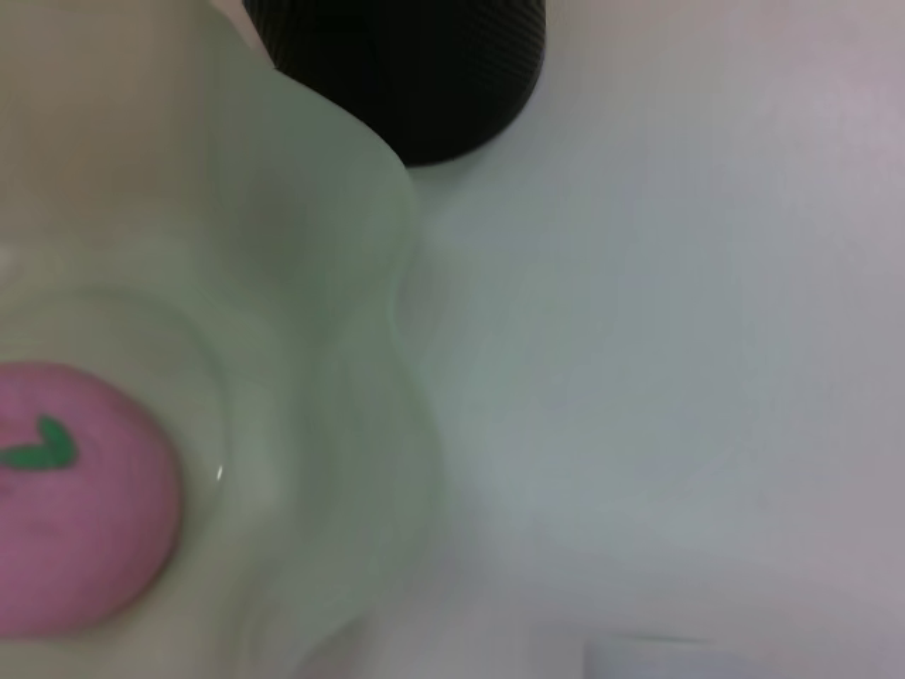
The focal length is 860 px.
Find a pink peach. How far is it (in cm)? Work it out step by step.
Position in the image: (71, 495)
Opposite edges: (91, 375), (91, 624)
Size in pixels = 624 - 375 = 249 px
Real size ≈ 5.9 cm
Depth = focal length * real size / size in pixels = 860 * 5.9 / 249 = 20.4 cm
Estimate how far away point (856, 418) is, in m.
0.21
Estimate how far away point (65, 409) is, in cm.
20.2
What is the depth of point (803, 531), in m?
0.21
